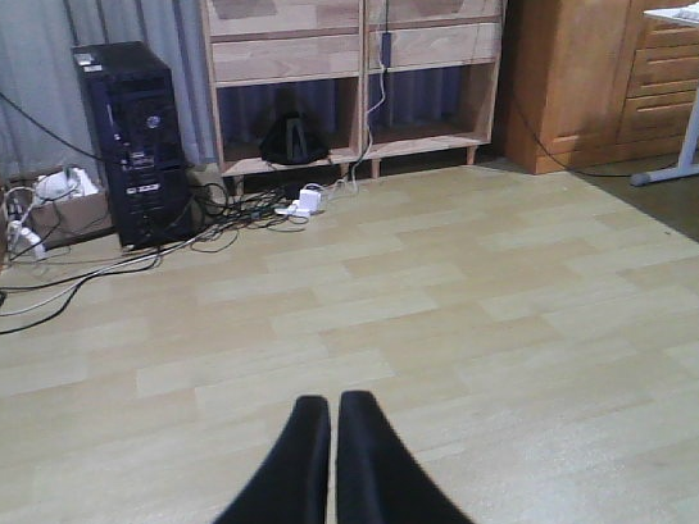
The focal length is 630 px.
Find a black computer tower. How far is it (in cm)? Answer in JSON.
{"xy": [125, 81], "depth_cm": 190.5}
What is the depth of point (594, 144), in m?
2.715
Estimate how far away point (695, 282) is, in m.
1.903
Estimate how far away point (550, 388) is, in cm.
150.3
